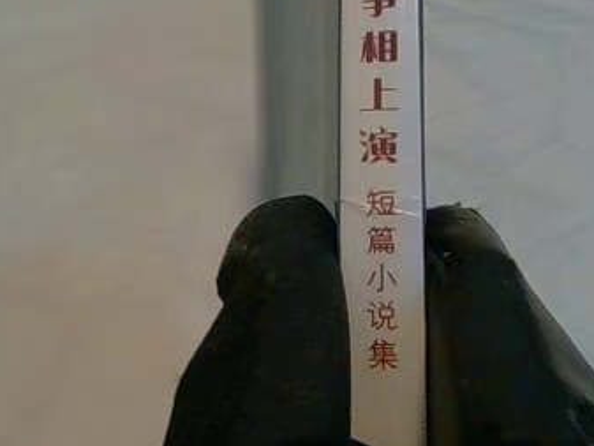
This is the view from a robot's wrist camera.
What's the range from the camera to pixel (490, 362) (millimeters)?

About 63 mm.

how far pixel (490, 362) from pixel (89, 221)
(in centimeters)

About 27.0 cm.

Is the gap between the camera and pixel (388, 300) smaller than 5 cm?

No.

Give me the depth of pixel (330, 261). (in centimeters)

About 7.7 cm.

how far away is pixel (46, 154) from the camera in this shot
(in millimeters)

About 334 mm.

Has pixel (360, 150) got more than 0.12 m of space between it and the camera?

No.

